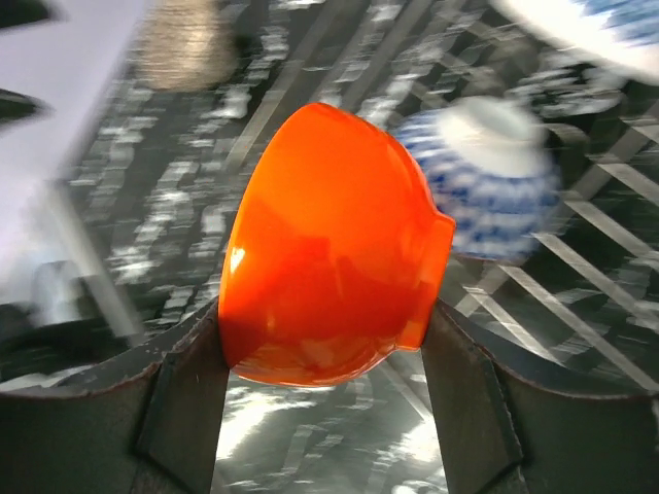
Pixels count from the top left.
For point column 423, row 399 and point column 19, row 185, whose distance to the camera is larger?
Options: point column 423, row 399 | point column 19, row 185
point column 19, row 185

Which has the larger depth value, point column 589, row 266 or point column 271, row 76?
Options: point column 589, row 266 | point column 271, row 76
point column 271, row 76

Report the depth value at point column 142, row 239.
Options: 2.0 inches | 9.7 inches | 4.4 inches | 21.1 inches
21.1 inches

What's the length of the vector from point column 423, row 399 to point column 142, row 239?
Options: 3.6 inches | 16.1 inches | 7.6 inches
16.1 inches

